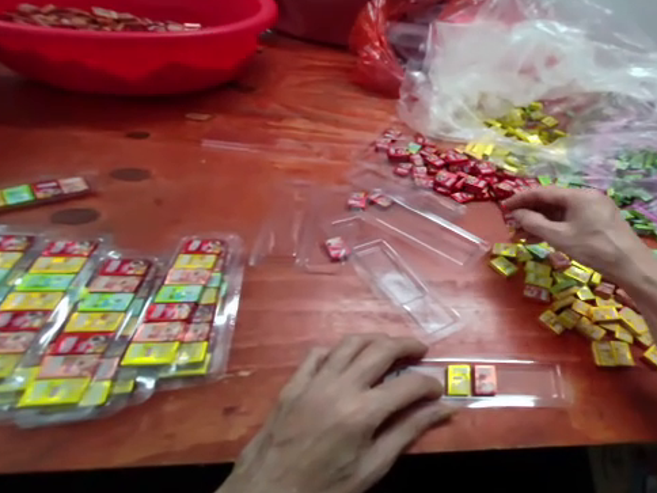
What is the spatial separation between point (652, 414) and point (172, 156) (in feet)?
1.78

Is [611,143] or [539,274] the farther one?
[611,143]

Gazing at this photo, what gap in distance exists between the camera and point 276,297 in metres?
0.38

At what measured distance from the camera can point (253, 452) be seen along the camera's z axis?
0.29m

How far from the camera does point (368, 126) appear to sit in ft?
1.80

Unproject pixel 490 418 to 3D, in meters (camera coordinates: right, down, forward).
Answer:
(0.112, 0.162, 0.305)

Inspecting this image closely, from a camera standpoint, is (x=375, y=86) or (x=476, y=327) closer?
(x=476, y=327)

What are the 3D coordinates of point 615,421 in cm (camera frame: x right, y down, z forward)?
(20.9, 17.9, 29.5)

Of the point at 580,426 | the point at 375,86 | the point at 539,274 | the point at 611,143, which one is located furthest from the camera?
the point at 375,86

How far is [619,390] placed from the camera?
30.8 cm

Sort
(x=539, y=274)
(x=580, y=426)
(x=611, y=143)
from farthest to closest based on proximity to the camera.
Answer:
(x=611, y=143) > (x=539, y=274) > (x=580, y=426)

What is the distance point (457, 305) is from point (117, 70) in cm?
46.9

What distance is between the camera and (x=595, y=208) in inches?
11.16

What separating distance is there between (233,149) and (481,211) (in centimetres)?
28.5

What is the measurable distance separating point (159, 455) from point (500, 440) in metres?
0.20

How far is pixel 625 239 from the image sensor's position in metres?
0.27

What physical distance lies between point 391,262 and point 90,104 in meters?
0.43

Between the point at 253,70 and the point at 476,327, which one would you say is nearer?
the point at 476,327

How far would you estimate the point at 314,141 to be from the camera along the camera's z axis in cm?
52.4

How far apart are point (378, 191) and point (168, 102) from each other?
314 mm

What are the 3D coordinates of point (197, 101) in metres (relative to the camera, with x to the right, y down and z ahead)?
(-0.157, -0.242, 0.593)

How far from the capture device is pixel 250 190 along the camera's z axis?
18.43 inches

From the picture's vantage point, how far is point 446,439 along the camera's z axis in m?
0.30
